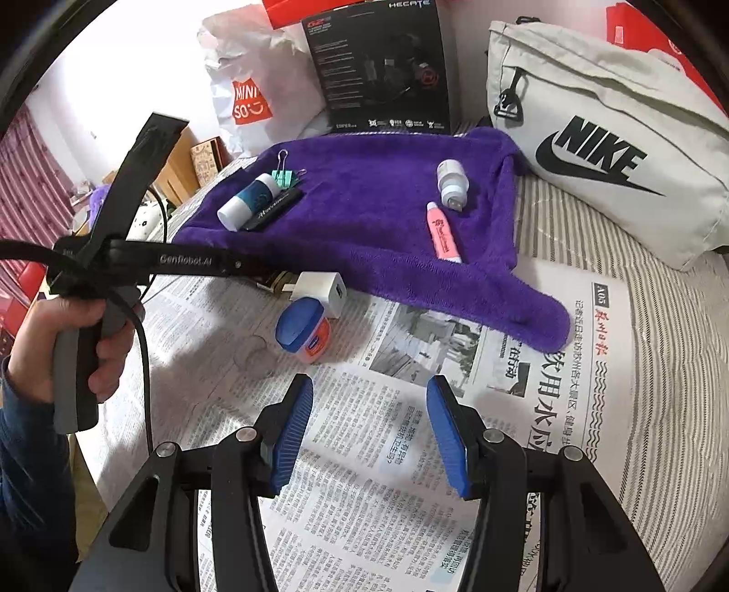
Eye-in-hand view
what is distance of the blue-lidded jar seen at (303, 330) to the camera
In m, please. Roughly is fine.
0.16 m
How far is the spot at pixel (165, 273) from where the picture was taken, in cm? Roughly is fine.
13 cm
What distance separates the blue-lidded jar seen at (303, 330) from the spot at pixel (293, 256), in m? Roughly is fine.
0.08 m
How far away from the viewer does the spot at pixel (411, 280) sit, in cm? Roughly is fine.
18 cm
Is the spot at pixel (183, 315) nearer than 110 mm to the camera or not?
No
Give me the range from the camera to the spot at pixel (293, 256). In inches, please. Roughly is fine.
8 in
